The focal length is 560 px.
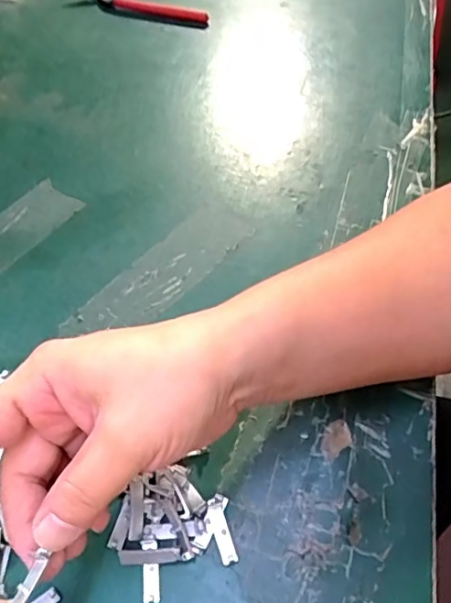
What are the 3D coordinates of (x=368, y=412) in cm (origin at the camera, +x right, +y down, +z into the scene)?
(7.5, 5.8, 29.2)

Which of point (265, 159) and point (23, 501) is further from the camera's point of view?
point (265, 159)

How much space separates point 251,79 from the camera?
0.466 meters

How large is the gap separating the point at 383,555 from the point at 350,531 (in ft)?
0.057

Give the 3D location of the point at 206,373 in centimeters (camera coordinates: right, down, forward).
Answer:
(-0.7, 2.8, 21.3)

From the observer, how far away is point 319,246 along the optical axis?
1.186ft

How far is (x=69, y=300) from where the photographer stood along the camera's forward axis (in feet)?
1.134

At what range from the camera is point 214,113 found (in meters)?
0.442

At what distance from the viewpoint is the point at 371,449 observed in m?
0.280

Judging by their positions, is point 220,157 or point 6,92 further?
point 6,92

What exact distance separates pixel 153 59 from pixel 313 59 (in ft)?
0.454

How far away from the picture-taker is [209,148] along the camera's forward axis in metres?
0.420

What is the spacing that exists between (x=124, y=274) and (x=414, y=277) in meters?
0.178

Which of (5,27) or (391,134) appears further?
(5,27)

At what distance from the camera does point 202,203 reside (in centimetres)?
38.6

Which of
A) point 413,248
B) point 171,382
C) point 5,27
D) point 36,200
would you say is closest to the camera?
point 171,382

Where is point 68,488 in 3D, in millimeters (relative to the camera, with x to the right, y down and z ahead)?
(-58, 69, 203)

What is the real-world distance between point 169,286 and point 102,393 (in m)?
0.151

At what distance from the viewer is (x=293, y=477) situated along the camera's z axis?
274 millimetres

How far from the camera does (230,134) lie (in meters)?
0.425

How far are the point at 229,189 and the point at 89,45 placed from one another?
9.11 inches

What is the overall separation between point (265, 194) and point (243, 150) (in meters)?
0.044

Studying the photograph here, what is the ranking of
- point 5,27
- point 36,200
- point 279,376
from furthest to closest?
point 5,27, point 36,200, point 279,376
